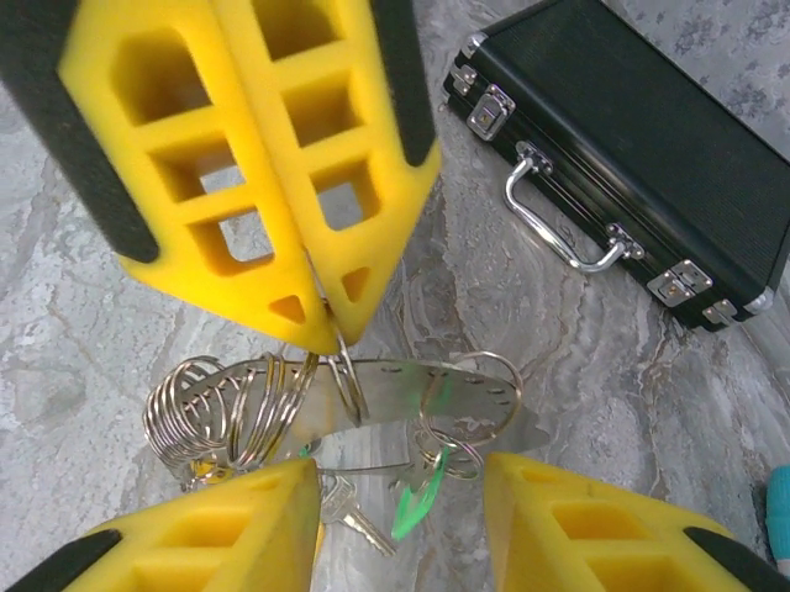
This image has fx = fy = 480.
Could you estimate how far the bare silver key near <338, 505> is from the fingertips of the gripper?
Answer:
16.6 cm
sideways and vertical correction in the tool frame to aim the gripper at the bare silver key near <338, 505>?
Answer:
left 3.0 cm; down 12.6 cm
